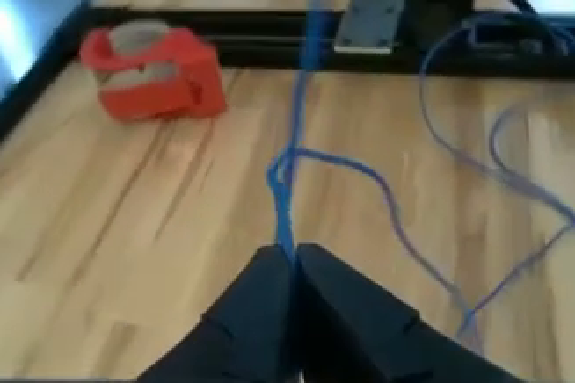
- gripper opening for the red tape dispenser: 4.2 inches
